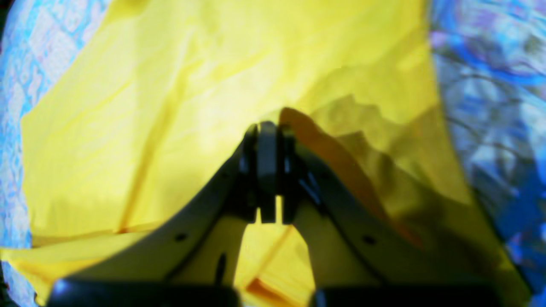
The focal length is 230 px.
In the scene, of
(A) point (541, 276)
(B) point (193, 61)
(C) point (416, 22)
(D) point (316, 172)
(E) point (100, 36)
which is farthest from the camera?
(E) point (100, 36)

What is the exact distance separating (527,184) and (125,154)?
0.368 meters

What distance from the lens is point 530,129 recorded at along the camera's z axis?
0.414ft

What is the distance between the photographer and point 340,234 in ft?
0.199

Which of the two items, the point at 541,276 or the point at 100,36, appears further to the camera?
the point at 100,36

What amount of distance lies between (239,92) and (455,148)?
0.170m

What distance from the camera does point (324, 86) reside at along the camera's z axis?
0.181 m

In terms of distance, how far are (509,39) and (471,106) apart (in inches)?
1.65

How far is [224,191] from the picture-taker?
0.252 ft

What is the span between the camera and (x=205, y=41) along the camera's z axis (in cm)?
24.0

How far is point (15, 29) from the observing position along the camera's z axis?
0.538 m

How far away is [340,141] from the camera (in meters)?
0.173

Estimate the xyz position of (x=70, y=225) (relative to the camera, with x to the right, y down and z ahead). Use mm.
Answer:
(-312, 110, 355)

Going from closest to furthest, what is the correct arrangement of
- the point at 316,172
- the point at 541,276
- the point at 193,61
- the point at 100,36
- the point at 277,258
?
the point at 316,172 → the point at 541,276 → the point at 277,258 → the point at 193,61 → the point at 100,36

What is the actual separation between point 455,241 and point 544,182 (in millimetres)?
55

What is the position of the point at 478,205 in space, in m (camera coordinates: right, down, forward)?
(0.120, 0.030, 0.135)

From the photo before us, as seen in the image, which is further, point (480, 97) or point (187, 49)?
point (187, 49)

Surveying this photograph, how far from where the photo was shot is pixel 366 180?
0.537ft

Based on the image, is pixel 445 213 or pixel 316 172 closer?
pixel 316 172

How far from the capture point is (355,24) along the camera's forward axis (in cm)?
17.2

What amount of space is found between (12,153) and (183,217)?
67.9 cm

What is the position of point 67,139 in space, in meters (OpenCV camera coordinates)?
(-0.329, -0.023, 0.369)

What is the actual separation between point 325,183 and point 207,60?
209 mm
